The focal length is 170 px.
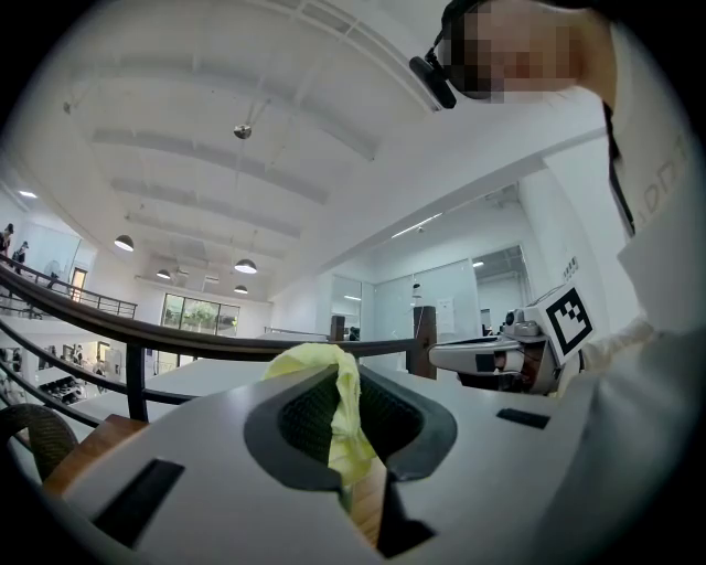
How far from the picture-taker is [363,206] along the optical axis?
7.476 feet

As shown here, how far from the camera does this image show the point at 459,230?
3.060 meters

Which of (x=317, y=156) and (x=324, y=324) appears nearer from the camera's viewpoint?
(x=317, y=156)

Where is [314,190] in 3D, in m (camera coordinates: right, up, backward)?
(-0.767, 1.929, -3.202)

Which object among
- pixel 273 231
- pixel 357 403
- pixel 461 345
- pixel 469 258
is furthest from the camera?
pixel 273 231

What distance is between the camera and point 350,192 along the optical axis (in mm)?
2663

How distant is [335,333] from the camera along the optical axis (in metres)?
2.317

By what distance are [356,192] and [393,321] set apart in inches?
118.76

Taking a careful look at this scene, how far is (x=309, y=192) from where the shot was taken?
3.181 m

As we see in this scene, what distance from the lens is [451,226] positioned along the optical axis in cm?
318.9

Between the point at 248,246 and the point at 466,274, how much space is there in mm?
5658

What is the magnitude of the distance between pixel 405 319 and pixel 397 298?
57.2 centimetres

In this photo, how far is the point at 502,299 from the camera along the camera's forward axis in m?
3.840

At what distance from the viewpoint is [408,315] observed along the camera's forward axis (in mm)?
3722

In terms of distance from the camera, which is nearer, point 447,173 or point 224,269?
point 447,173

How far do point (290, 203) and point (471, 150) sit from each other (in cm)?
338.6

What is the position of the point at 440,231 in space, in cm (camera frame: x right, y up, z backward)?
(198.4, 113.5, -337.0)
